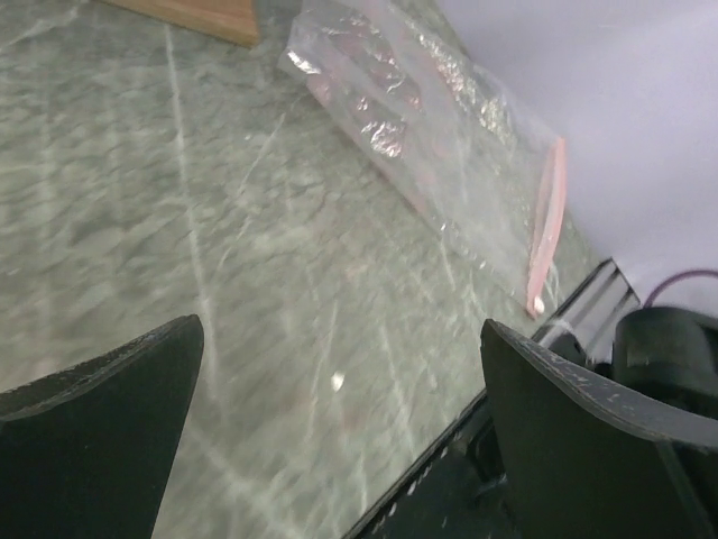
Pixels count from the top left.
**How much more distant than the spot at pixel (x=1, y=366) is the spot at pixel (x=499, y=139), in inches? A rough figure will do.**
14

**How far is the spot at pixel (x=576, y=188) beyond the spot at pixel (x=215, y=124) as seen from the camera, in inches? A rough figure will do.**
11

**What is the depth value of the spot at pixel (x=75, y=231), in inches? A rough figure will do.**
10

